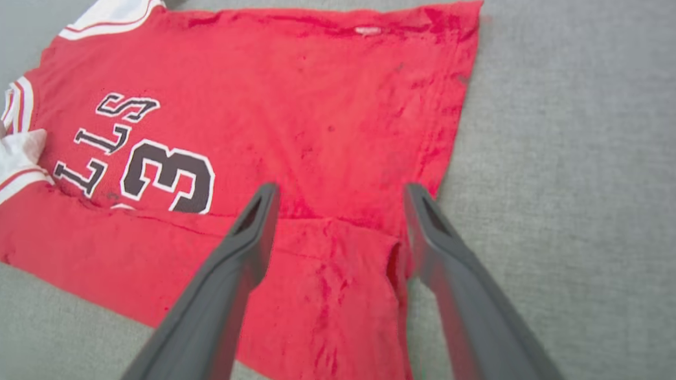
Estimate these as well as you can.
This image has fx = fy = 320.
- Distance of the point at x=551, y=217 relative to the point at x=579, y=317? I need it in inches.
- Approximately 1.8 inches.
- Tell me the distance between the camera and the point at x=579, y=317. I need it in inches.
- Approximately 5.5 inches.
- the depth at the point at x=599, y=215? I need it in inches.
- Approximately 5.9 inches.
